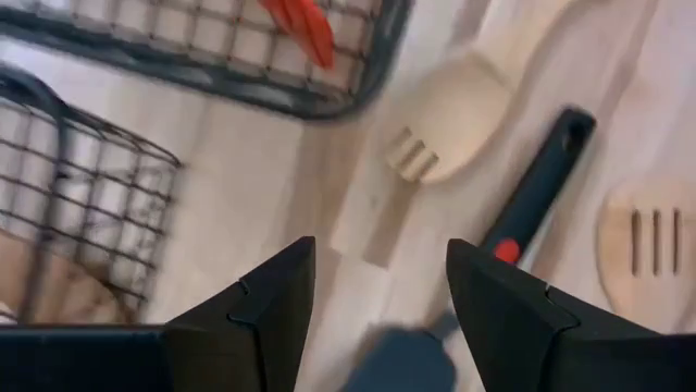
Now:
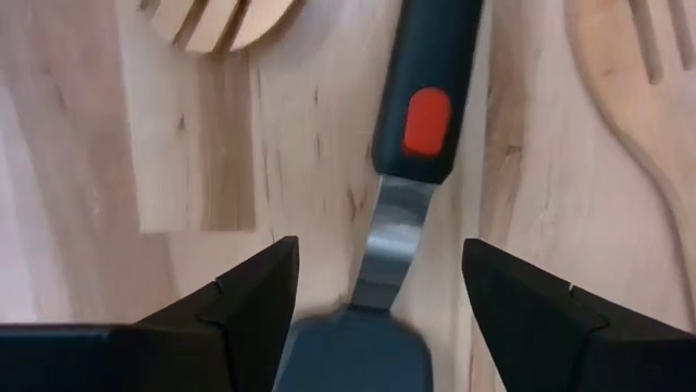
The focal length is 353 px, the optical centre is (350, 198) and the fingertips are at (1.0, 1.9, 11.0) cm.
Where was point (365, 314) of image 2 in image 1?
[430, 340]
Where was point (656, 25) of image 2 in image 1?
[642, 244]
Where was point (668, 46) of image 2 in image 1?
[648, 258]
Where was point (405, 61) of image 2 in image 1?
[505, 223]
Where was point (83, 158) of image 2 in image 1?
[318, 200]
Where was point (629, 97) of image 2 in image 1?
[618, 277]
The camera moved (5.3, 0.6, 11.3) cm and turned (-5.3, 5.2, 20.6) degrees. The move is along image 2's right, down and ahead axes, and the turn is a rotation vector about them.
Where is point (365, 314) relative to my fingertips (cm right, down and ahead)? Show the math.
In image 1: (430, 340)
Lens distortion: small
Without the rotation = (430, 340) rotated by (5.3, -5.2, -20.6) degrees = (433, 272)
Parallax in x = 433 - 365 = 68 px
Pixels from centre = 433 - 350 = 83 px
Depth = (focal length * move right - pixels from centre * move ahead) / parallax = (353 * 5.3 - 83 * 11.3) / 68 = (1870.9 - 937.9) / 68 = 933 / 68 = 13.7 cm
Right of the camera = (x - centre x) * depth / focal length = (365 - 350) * 13.7 / 353 = 0.6 cm
Down from the camera = (y - centre y) * depth / focal length = (314 - 198) * 13.7 / 353 = 4.5 cm
From the fingertips = (right, down, depth) - fingertips = (0.6, 4.5, 13.7) - (1.0, 1.9, 11.0) = (-0.4, 2.6, 2.7) cm
Would the fingertips close on that exact spot? no
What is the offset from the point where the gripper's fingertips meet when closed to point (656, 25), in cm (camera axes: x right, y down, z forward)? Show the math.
In image 1: (642, 244)
Lens distortion: small
Without the rotation = (642, 244) rotated by (5.3, -5.2, -20.6) degrees = (586, 116)
Parallax in y = 116 - 25 = 91 px
Pixels from centre = 116 - 198 = -82 px
Depth = (focal length * move down - pixels from centre * move ahead) / parallax = (353 * 0.6 - (-82) * 11.3) / 91 = (211.8 - (-926.6)) / 91 = 1138.4 / 91 = 12.5 cm
Right of the camera: about 11.0 cm
Down from the camera: about -6.2 cm
From the fingertips = (right, down, depth) - fingertips = (11.0, -6.2, 12.5) - (1.0, 1.9, 11.0) = (10.0, -8.1, 1.5) cm
Would the fingertips close on that exact spot? no
